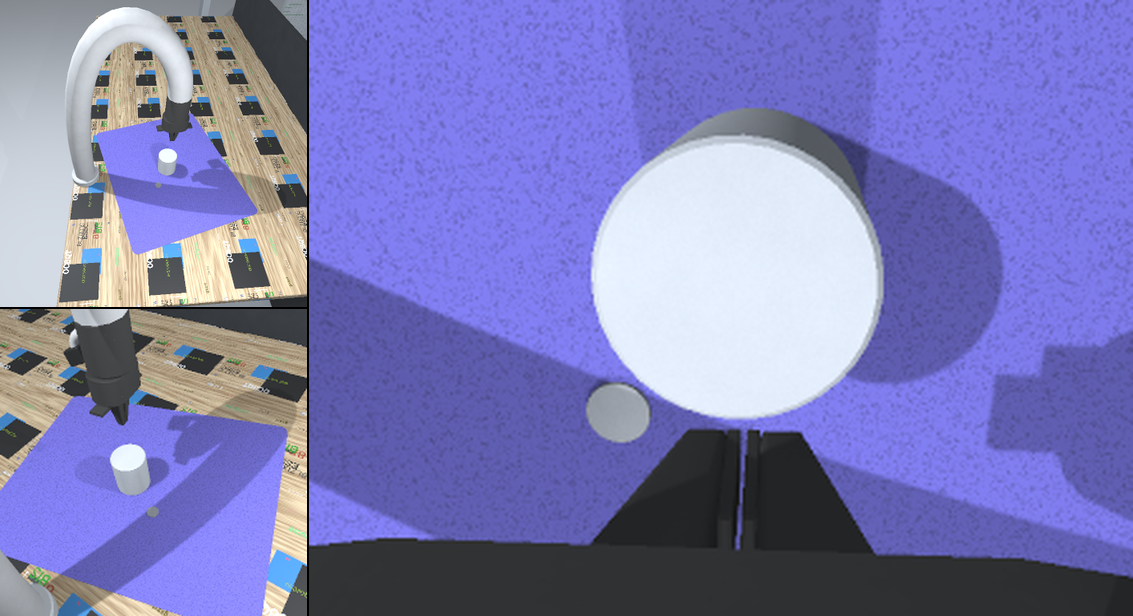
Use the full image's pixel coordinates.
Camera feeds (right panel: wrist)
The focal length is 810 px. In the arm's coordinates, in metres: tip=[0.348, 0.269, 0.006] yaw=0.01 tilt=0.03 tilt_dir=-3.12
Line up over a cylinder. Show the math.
Cylinder: at (741, 267)
Going straight down, the gripper lands at: (768, 296)
Error right in the picture ≈ -0.006 m
Error up in the picture ≈ 0.006 m
Picture right, in the arm's axes = (cos(yaw), sin(yaw)) = (cos(0.01), sin(0.01)) = (1.000, 0.010)
Picture up, in the arm's axes = (-sin(yaw), cos(yaw)) = (-0.010, 1.000)
Move = error right · picture right + error up · picture up = -0.006 · (1.000, 0.010) + 0.006 · (-0.010, 1.000) = (-0.006, 0.006) m
Goal = tip + move = (0.348, 0.269) + (-0.006, 0.006) = (0.342, 0.275) m
Length of the move = √((-0.006)² + 0.006²) = 0.008 m
Already lined up (within 0.02 m)? 0.008 < 0.02, so yes
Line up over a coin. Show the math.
Coin: at (618, 411)
Going straight down, the gripper lands at: (768, 296)
Error right in the picture ≈ -0.050 m
Error up in the picture ≈ -0.061 m
Picture right, in the arm's axes = (cos(yaw), sin(yaw)) = (cos(0.01), sin(0.01)) = (1.000, 0.010)
Picture up, in the arm's axes = (-sin(yaw), cos(yaw)) = (-0.010, 1.000)
Move = error right · picture right + error up · picture up = -0.050 · (1.000, 0.010) + (-0.061) · (-0.010, 1.000) = (-0.049, -0.061) m
Goal = tip + move = (0.348, 0.269) + (-0.049, -0.061) = (0.299, 0.208) m
Length of the move = √((-0.049)² + (-0.061)²) = 0.078 m
Already lined up (within 0.02 m)? 0.078 ≥ 0.02, so no
